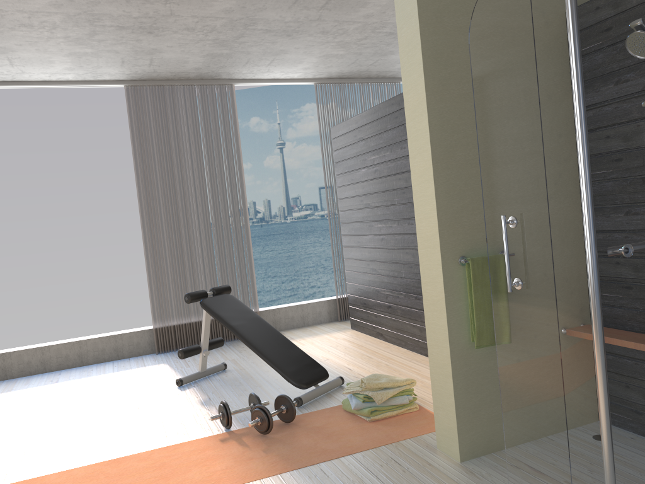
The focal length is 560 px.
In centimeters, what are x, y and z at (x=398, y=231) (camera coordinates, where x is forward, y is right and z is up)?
(477, 65, 9)

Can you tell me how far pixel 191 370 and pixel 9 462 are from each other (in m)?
1.81

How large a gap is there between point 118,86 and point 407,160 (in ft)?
10.1

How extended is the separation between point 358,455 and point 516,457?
85 cm

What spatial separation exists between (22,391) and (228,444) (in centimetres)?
265

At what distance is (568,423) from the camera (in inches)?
79.1

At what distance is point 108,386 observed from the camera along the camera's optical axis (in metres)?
4.67

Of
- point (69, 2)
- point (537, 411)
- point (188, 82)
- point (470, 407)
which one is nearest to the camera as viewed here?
point (537, 411)

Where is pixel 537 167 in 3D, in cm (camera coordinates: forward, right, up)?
(201, 77, 27)

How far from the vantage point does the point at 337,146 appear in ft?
18.9

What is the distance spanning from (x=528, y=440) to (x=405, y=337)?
8.66 feet

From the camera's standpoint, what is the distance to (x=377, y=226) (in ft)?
16.8

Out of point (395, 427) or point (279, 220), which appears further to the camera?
point (279, 220)

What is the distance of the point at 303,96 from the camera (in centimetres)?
3518

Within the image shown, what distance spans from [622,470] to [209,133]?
16.2ft

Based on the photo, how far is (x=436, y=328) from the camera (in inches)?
107

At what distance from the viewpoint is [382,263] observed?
16.8 feet

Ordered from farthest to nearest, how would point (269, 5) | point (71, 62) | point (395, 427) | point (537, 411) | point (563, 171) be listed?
1. point (71, 62)
2. point (269, 5)
3. point (395, 427)
4. point (537, 411)
5. point (563, 171)

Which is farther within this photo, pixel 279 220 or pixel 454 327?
pixel 279 220

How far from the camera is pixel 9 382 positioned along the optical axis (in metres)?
5.19

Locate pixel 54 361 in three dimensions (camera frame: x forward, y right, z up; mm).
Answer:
(5426, -2603, -1159)

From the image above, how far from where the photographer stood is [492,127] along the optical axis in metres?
2.21

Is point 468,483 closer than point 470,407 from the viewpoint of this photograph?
Yes
